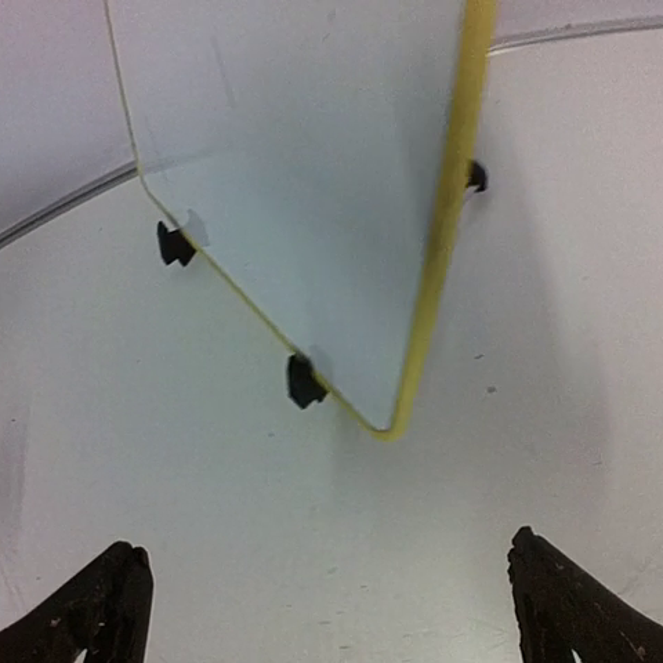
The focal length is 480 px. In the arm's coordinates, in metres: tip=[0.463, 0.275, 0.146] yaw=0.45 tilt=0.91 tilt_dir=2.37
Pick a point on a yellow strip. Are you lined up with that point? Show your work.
Yellow strip: at (478, 26)
Going straight down, the gripper lands at: (447, 531)
Gap right in the picture ≈ 0.049 m
Gap up in the picture ≈ 0.102 m
Picture right, in the arm's axes = (cos(yaw), sin(yaw)) = (cos(0.45), sin(0.45)) = (0.900, 0.435)
Picture up, in the arm's axes = (-sin(yaw), cos(yaw)) = (-0.435, 0.900)
Move = gap right × picture right + gap up × picture up = 0.049 × (0.900, 0.435) + 0.102 × (-0.435, 0.900) = (0.000, 0.113) m
Goal = tip + move = (0.463, 0.275) + (0.000, 0.113) = (0.463, 0.388) m
Length of the move = √(0.000² + 0.113²) = 0.113 m
Lined up (within 0.02 m)? 0.113 ≥ 0.02, so no
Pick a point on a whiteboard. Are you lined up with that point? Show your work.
Whiteboard: at (303, 130)
Going straight down, the gripper lands at: (447, 531)
Gap right in the picture ≈ -0.011 m
Gap up in the picture ≈ 0.130 m
Picture right, in the arm's axes = (cos(yaw), sin(yaw)) = (cos(0.45), sin(0.45)) = (0.900, 0.435)
Picture up, in the arm's axes = (-sin(yaw), cos(yaw)) = (-0.435, 0.900)
Move = gap right × picture right + gap up × picture up = -0.011 × (0.900, 0.435) + 0.130 × (-0.435, 0.900) = (-0.066, 0.112) m
Goal = tip + move = (0.463, 0.275) + (-0.066, 0.112) = (0.397, 0.387) m
Length of the move = √((-0.066)² + 0.112²) = 0.130 m
Lined up (within 0.02 m)? 0.130 ≥ 0.02, so no
